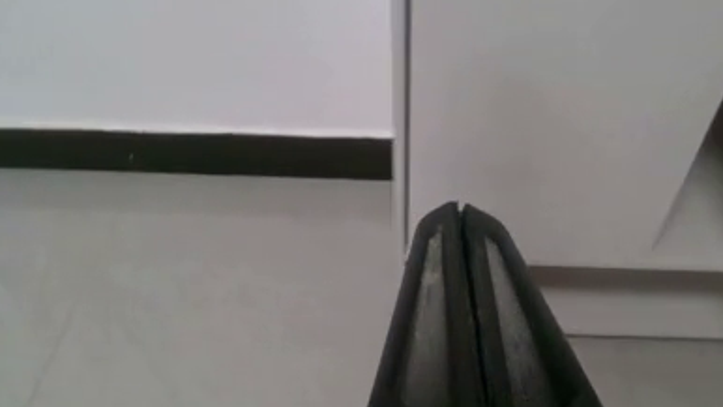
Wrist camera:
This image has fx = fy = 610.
<question>Tell me how far into the scene the spot at <212, 214> sits, measured from the camera.
[A] 0.121 m
[B] 0.791 m
[C] 0.227 m
[D] 0.423 m</question>
<answer>B</answer>
<question>What's the distance from my viewpoint to the spot at <107, 150>?
[A] 0.820 m
[B] 0.203 m
[C] 0.408 m
[D] 1.647 m</question>
<answer>A</answer>
<question>Which one is deeper in the image, the spot at <261, 122> or the spot at <441, 182>?
[A] the spot at <441, 182>
[B] the spot at <261, 122></question>
<answer>B</answer>
